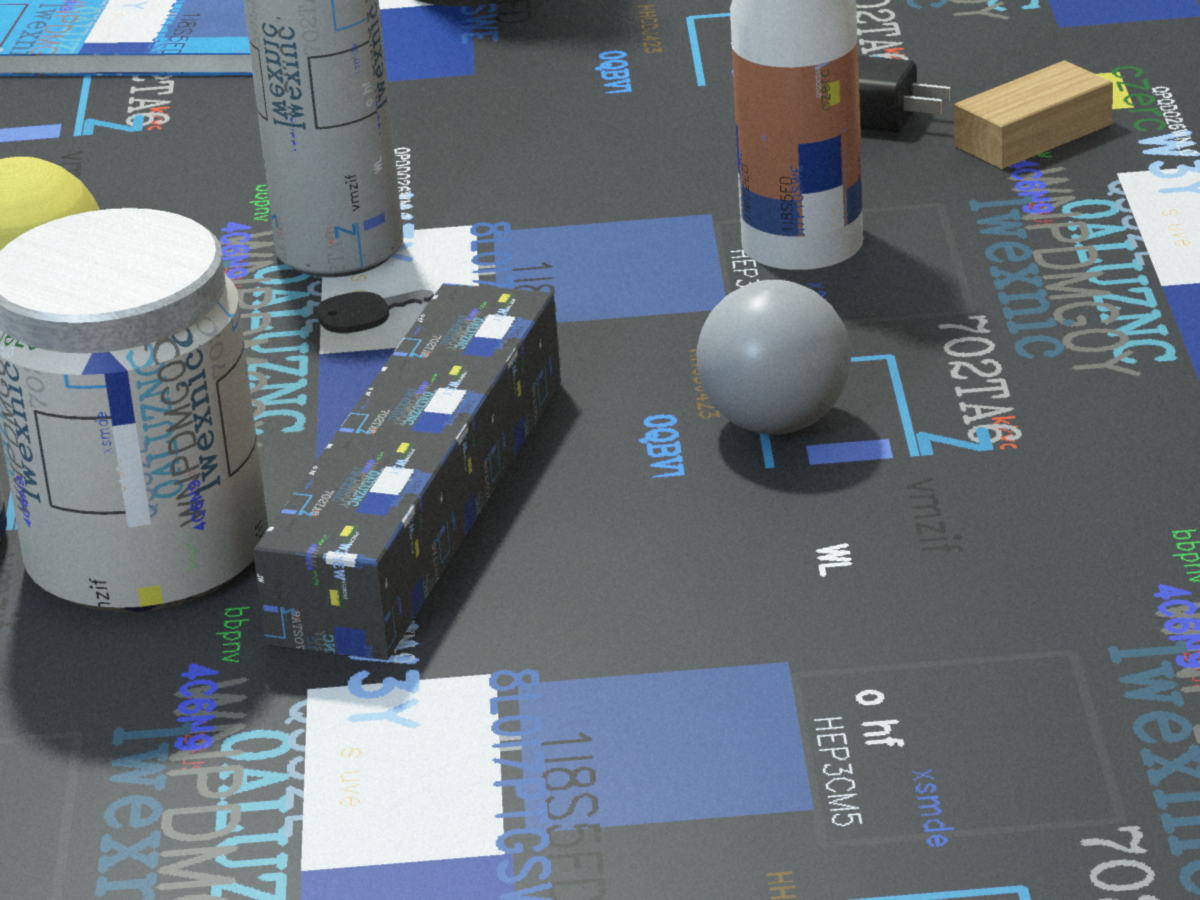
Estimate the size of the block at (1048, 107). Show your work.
Actual size: about 7.2 cm
Edge pixels: (955, 145), (1112, 83)
Apparent size = sqrt((1112 - 955)^2 + (145 - 83)^2) = 169 px
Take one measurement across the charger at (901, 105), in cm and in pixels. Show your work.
Actual size: about 3.2 cm
Edge pixels: (899, 130), (906, 60)
Apparent size = sqrt((906 - 899)^2 + (130 - 60)^2) = 70 px
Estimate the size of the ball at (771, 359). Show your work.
Actual size: about 5.6 cm
Edge pixels: (719, 411), (828, 303)
Apparent size = sqrt((828 - 719)^2 + (411 - 303)^2) = 153 px
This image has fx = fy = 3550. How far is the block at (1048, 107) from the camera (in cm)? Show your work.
Depth = focal length * actual size / apparent size = 3550 * 7.2 / 169 = 151.2 cm
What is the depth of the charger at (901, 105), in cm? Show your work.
Depth = focal length * actual size / apparent size = 3550 * 3.2 / 70 = 162.3 cm
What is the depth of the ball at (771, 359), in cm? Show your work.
Depth = focal length * actual size / apparent size = 3550 * 5.6 / 153 = 129.9 cm
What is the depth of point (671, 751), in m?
1.148
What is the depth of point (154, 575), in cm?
122.6
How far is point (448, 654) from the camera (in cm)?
120.4
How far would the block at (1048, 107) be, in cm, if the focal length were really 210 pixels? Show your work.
Depth = focal length * actual size / apparent size = 210 * 7.2 / 169 = 8.9 cm
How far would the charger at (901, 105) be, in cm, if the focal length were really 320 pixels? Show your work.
Depth = focal length * actual size / apparent size = 320 * 3.2 / 70 = 14.6 cm
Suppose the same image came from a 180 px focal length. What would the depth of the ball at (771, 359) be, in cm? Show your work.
Depth = focal length * actual size / apparent size = 180 * 5.6 / 153 = 6.6 cm
